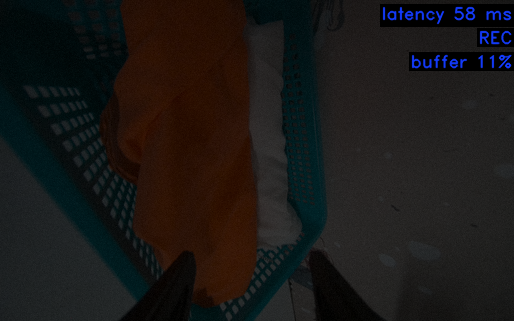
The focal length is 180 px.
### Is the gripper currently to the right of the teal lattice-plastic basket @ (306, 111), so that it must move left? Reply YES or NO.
NO.

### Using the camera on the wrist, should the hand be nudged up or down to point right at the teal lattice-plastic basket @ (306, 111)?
Nudge it up.

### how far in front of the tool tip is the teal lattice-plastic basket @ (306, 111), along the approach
Roughly 0.181 meters ahead of the tips.

